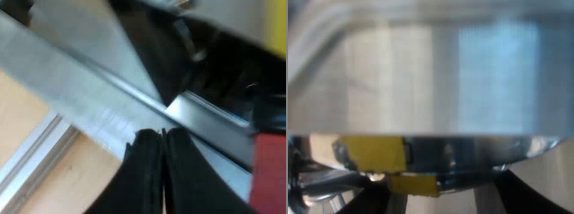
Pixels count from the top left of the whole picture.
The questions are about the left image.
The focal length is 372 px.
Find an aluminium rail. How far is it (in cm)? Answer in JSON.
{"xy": [23, 171], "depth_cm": 34.1}
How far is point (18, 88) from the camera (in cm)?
40.9
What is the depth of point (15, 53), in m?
0.37
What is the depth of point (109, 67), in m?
0.34
